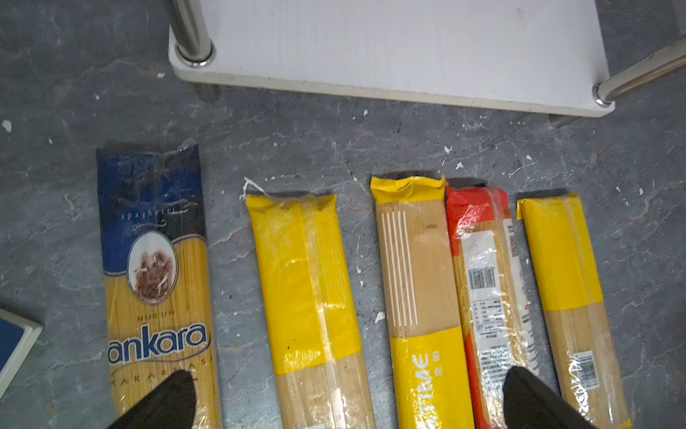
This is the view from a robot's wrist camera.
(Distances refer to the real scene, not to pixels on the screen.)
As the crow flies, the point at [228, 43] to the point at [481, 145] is 31.3 cm.
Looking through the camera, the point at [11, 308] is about 26.3 cm away.
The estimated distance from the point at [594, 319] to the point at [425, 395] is 23.3 cm.
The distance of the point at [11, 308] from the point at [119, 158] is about 13.9 cm.
